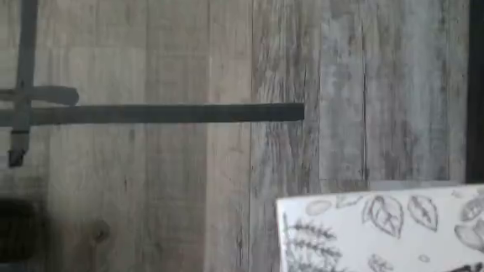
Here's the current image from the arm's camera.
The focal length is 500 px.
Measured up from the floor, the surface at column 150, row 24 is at 0.00 meters.
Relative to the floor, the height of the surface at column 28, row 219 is 0.07 meters.
